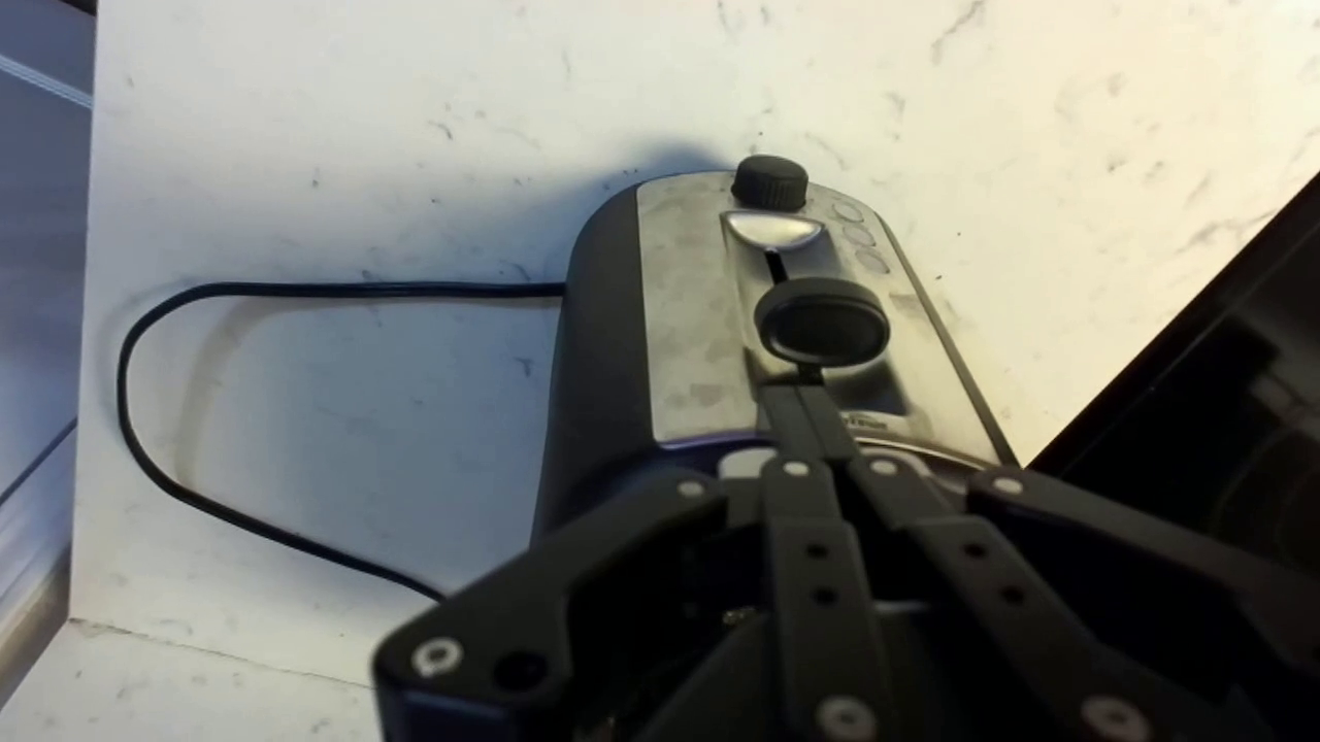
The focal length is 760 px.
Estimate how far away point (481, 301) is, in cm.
36.0
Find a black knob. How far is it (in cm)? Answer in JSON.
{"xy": [771, 176], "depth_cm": 27.5}
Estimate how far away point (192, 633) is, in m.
0.495
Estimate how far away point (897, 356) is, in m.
0.217
